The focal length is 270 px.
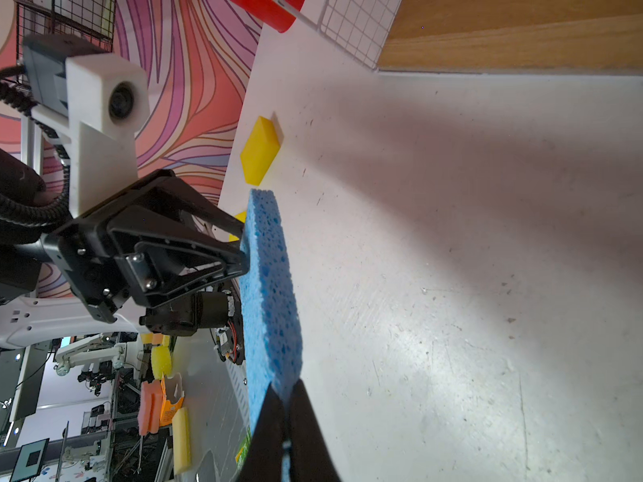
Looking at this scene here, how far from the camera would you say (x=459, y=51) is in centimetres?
21.4

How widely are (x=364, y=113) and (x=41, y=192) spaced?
295mm

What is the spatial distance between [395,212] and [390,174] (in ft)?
0.114

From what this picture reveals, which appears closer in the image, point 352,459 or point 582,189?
point 582,189

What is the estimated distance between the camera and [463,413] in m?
0.196

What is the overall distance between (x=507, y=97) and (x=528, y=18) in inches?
1.57

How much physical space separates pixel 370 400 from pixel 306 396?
195mm

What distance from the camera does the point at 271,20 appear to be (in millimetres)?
444

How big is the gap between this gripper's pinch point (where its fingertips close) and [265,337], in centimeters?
1.9

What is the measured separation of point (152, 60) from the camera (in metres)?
0.517

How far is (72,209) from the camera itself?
0.143 metres

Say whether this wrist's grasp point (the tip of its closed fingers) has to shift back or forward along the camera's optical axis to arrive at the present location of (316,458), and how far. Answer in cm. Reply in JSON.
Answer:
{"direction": "back", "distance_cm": 3.1}

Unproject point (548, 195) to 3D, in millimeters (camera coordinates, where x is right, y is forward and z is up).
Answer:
(129, 178, 25)

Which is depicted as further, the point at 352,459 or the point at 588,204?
the point at 352,459

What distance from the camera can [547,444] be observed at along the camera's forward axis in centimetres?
16.5

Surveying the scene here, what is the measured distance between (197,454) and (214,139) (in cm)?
67.9

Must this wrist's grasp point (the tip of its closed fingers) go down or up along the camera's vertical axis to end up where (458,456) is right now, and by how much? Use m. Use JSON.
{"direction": "down", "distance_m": 0.084}

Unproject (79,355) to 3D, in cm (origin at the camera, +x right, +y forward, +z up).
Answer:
(-107.0, 104.8, -47.5)

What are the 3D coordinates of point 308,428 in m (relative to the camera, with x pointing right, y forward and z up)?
(-0.004, 0.070, -0.046)

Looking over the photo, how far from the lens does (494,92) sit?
0.673ft

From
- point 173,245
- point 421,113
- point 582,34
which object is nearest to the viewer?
point 173,245

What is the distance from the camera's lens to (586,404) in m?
0.157

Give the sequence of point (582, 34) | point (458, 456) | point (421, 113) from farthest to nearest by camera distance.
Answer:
point (421, 113) > point (458, 456) > point (582, 34)

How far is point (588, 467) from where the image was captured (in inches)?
6.06

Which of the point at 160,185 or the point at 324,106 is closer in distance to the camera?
the point at 160,185

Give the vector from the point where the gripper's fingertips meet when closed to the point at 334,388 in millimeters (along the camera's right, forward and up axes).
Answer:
(26, 191, -93)

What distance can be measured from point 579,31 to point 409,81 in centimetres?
11.3
